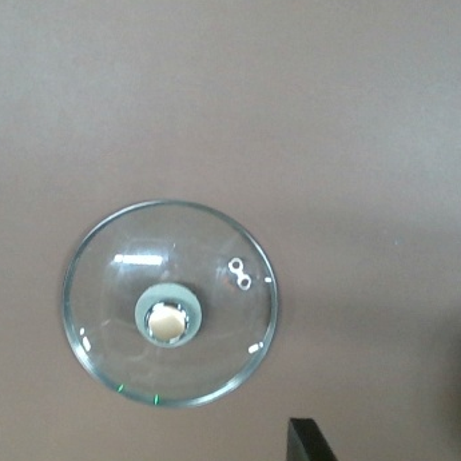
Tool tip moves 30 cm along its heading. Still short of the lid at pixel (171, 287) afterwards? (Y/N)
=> Y
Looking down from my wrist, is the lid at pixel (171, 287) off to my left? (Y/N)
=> N
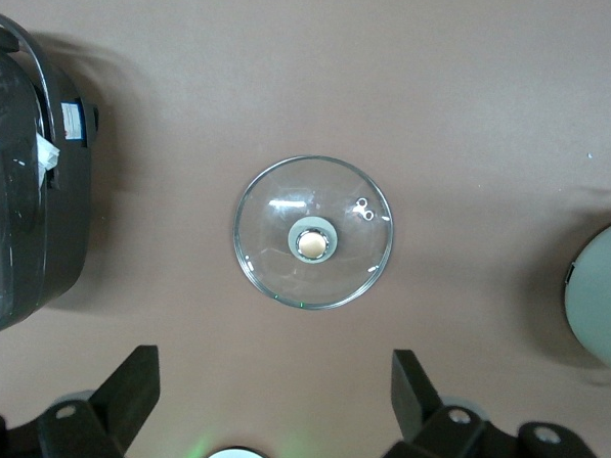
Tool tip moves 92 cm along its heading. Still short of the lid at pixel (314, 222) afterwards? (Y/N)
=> N
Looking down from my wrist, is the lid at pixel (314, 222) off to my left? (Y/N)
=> N
